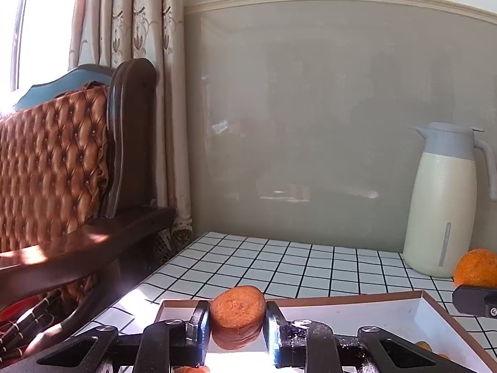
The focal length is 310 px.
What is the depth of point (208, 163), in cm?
70.3
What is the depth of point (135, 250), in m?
0.592
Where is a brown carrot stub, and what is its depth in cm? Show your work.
Pixel: (238, 309)
Edge pixels: (236, 287), (240, 347)
Apparent span = √((240 - 236)² + (347 - 287)²) = 60 px
Real span ≈ 2.9 cm
Depth = focal length · real span / apparent span = 310 · 2.9 / 60 = 15.0 cm
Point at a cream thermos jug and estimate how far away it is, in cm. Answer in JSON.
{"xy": [442, 211], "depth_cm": 44.0}
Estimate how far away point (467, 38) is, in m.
0.425
